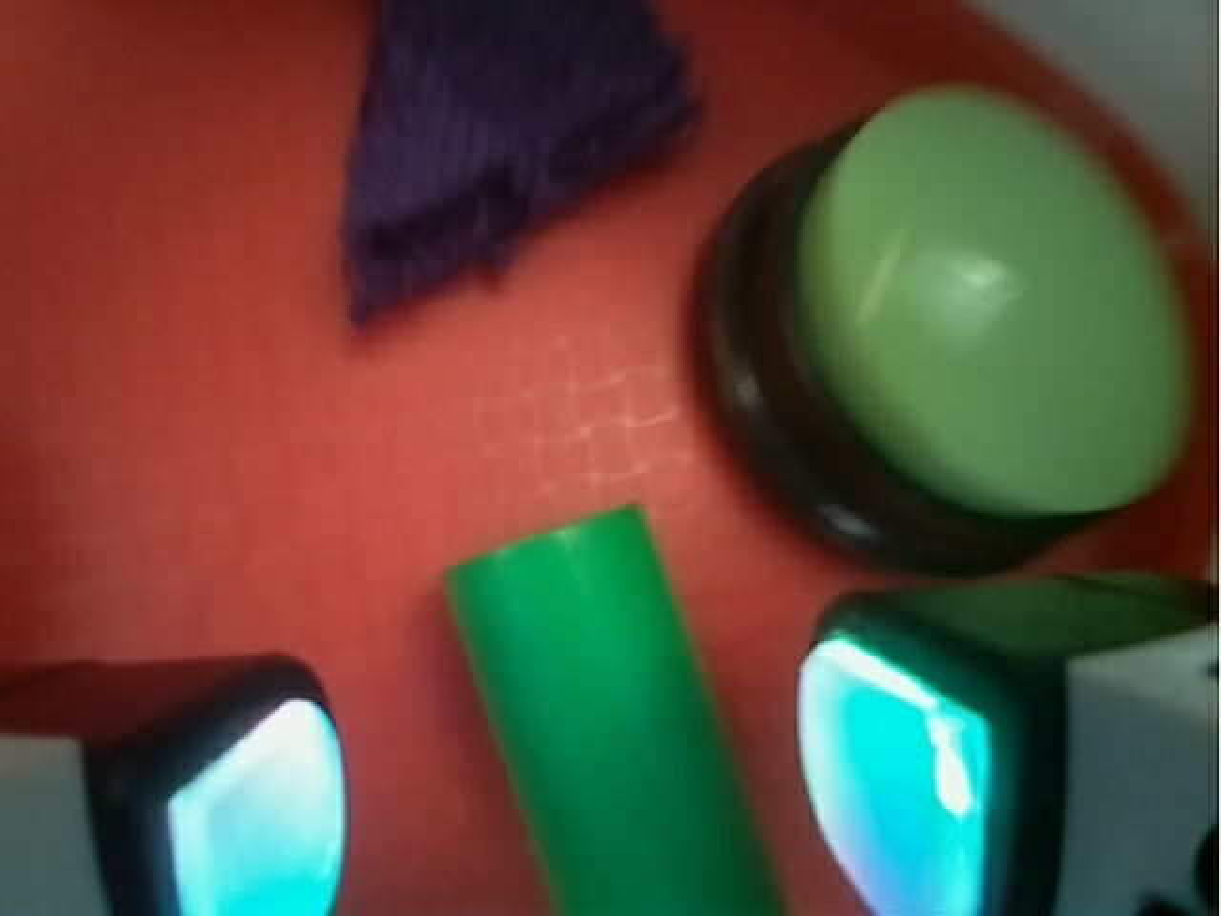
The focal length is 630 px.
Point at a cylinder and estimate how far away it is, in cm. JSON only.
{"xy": [605, 726], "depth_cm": 9.1}
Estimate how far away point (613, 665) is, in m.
0.092
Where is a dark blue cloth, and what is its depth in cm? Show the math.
Location: (502, 134)
Edges: (348, 163), (649, 163)
Size in pixels = 649 − 348 = 301 px
Real size ≈ 6.2 cm
Distance from the camera = focal length × real size / size in pixels = 630 × 6.2 / 301 = 13.0 cm
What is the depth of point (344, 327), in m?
0.119
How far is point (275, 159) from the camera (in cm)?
12.2
